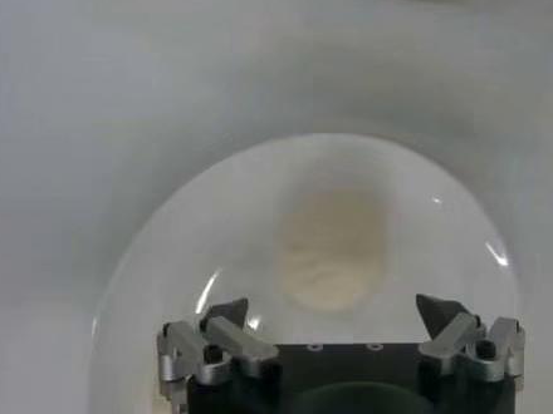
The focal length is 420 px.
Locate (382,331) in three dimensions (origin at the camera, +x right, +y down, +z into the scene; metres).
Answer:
(0.080, 0.094, 0.305)

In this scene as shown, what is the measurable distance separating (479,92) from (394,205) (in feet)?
0.41

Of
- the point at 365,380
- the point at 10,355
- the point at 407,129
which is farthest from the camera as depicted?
the point at 407,129

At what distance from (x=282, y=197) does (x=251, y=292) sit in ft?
0.23

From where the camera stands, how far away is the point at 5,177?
26.6cm

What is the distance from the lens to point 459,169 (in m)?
0.32

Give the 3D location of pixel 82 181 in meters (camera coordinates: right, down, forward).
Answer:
(-0.122, -0.016, 0.274)

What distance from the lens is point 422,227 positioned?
0.31 meters

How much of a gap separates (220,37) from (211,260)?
15.3cm

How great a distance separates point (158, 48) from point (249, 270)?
160mm

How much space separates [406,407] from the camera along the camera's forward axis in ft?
0.41

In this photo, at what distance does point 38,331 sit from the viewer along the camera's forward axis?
0.27 meters

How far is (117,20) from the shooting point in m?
0.28

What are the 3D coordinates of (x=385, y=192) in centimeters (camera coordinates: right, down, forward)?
(8.0, -1.1, 29.9)

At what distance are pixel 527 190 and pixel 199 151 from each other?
0.27m

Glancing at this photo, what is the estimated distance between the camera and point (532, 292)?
1.094 ft

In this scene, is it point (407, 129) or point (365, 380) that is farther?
point (407, 129)

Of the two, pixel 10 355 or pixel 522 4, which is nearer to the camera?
pixel 10 355

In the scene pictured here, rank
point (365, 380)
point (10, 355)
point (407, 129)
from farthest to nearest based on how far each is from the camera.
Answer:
point (407, 129), point (10, 355), point (365, 380)

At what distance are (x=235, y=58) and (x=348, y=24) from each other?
0.295ft

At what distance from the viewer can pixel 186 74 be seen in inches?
11.23

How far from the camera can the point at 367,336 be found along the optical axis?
0.994ft
